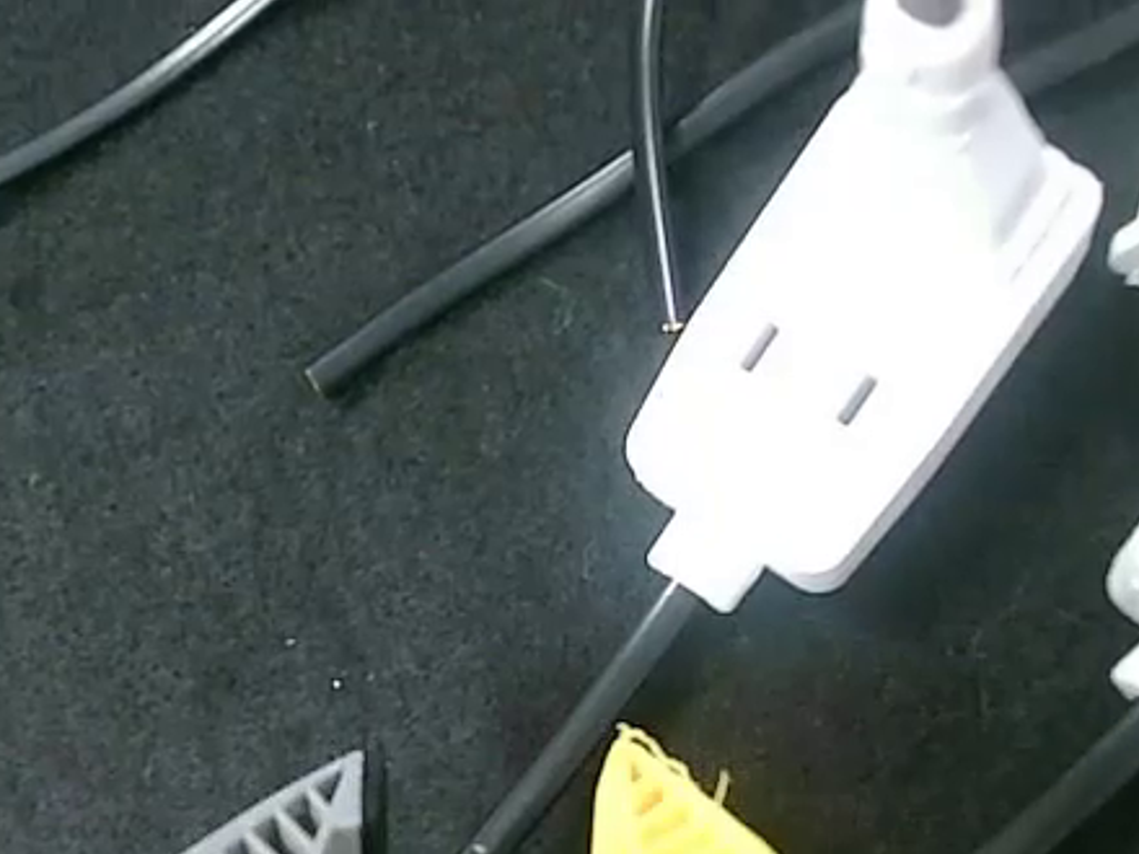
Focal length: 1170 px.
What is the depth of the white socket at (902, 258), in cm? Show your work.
Actual span ~ 6.0 cm
Endpoints: (709, 604), (1006, 73)
Apparent span = sqrt((1006 - 709)**2 + (604 - 73)**2) = 608 px
Distance = focal length * actual span / apparent span = 1170 * 6.0 / 608 = 11.5 cm
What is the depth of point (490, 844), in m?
0.15
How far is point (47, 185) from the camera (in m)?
0.19
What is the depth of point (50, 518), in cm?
18.0
